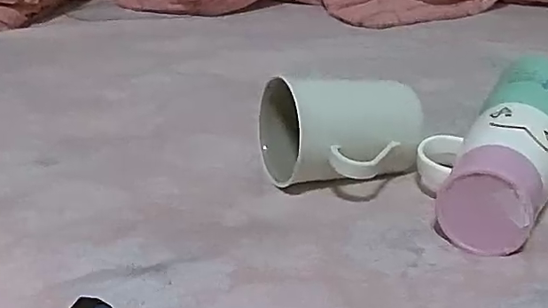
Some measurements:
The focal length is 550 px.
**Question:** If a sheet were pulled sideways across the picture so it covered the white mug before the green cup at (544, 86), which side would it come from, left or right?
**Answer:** left

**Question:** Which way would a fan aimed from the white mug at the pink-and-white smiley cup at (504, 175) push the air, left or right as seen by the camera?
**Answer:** right

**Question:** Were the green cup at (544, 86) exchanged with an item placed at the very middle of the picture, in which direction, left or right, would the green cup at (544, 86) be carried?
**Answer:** left

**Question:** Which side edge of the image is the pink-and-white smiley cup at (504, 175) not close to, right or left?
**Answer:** left

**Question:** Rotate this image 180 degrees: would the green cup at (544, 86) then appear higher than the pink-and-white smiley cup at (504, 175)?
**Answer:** no

